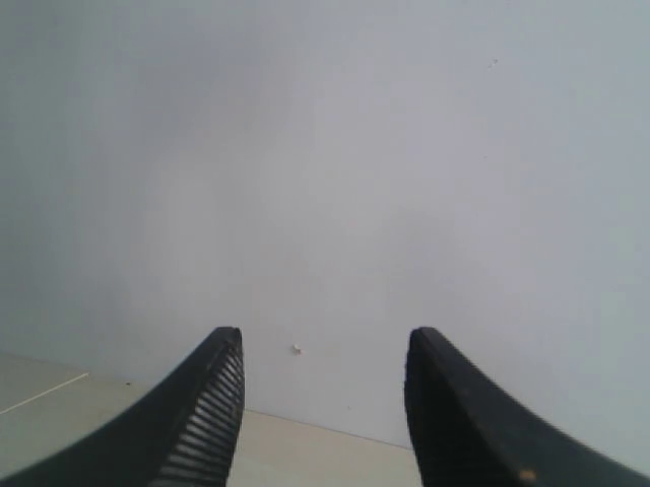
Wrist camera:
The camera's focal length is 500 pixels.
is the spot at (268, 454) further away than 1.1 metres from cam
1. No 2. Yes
1
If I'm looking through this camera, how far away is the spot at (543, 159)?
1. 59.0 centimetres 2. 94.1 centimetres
1
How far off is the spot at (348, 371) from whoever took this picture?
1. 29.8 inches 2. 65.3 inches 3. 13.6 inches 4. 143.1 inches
1
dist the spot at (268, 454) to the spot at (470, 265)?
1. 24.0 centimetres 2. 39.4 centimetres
2
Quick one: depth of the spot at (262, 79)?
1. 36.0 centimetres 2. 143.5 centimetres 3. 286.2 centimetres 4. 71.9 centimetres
4
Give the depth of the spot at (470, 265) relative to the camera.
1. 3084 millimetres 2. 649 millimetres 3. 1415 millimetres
2
